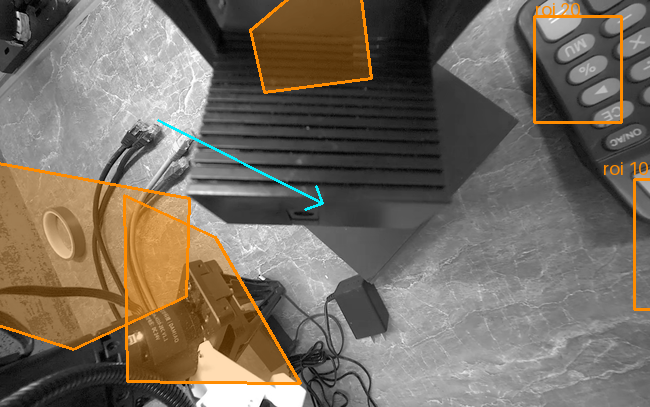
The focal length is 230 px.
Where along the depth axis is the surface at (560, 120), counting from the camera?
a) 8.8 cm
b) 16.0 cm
b)
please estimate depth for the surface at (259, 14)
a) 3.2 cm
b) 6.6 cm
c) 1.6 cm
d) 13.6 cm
b)
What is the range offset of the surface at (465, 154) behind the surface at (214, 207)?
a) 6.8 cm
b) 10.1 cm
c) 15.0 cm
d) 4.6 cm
b)
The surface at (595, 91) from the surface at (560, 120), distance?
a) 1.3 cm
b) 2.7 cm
b)
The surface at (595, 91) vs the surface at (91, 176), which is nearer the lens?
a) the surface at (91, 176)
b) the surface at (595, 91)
b)
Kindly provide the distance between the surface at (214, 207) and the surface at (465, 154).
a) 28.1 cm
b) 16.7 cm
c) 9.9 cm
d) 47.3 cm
b)
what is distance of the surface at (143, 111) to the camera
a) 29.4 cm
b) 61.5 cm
a)
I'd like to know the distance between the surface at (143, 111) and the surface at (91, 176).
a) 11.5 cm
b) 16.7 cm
b)
